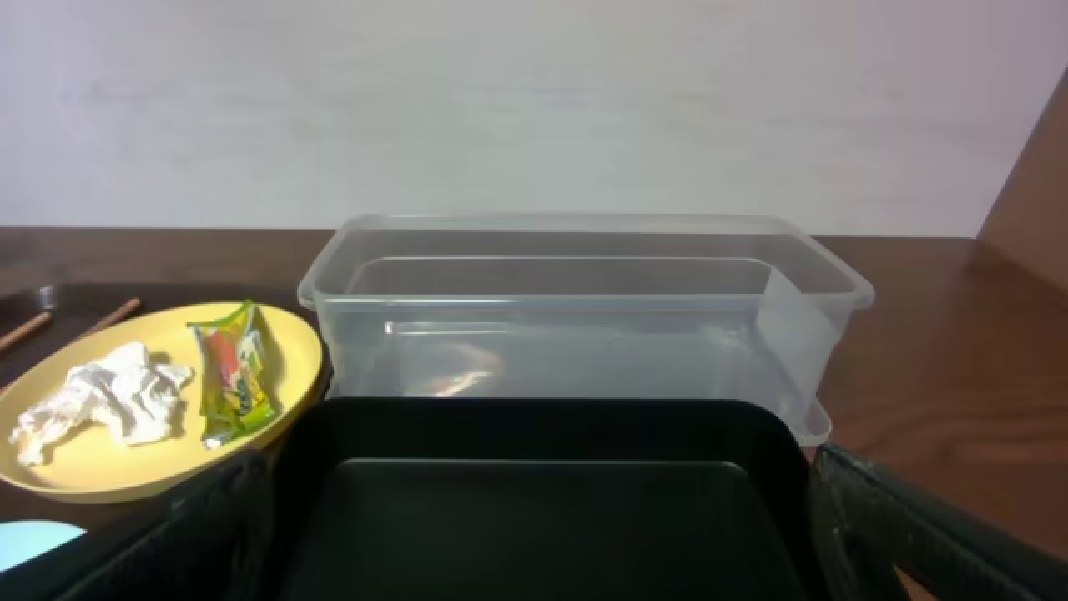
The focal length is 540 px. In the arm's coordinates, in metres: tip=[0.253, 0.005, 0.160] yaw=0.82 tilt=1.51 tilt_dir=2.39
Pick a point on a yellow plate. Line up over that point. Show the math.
Yellow plate: pixel (97, 469)
Going straight down, the gripper lands: below the picture
Error right in the picture ≈ -0.244 m
Error up in the picture ≈ 0.152 m
Picture right, in the arm's axes = (cos(yaw), sin(yaw)) = (cos(0.82), sin(0.82)) = (0.682, 0.731)
Picture up, in the arm's axes = (-sin(yaw), cos(yaw)) = (-0.731, 0.682)
Move = error right × picture right + error up × picture up = -0.244 × (0.682, 0.731) + 0.152 × (-0.731, 0.682) = (-0.278, -0.075) m
Goal = tip + move = (0.253, 0.005) + (-0.278, -0.075) = (-0.025, -0.070) m
Distance to move = √((-0.278)² + (-0.075)²) = 0.288 m
Lined up before moving (within 0.02 m)? 0.288 ≥ 0.02, so no
